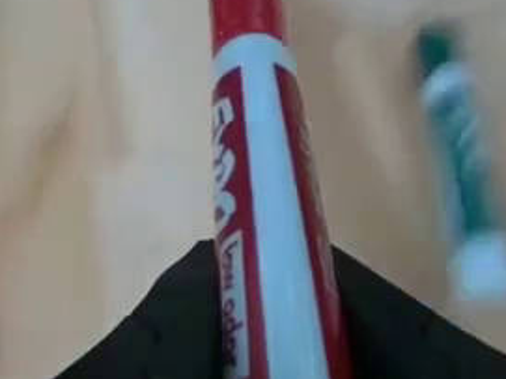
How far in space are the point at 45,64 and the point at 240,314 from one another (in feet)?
0.981

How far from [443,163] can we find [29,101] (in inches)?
8.56

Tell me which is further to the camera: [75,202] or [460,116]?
[75,202]

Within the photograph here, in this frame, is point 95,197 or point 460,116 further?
point 95,197

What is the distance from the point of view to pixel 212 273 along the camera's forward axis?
0.284ft

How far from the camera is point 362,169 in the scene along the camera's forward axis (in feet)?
0.839

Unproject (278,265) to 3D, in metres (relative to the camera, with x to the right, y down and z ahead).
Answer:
(0.003, 0.010, 0.077)

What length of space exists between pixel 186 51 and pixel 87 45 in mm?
63

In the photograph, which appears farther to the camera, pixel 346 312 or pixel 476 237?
pixel 476 237

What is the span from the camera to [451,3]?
0.288 meters

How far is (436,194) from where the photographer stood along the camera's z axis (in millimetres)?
243

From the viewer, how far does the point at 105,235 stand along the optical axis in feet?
0.881

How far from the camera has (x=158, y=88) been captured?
30.5 centimetres

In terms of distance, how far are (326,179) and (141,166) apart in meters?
0.087

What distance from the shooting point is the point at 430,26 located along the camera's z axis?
283 millimetres

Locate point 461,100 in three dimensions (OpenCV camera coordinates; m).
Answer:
(0.082, -0.035, 0.242)

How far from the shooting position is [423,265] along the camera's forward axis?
0.756ft
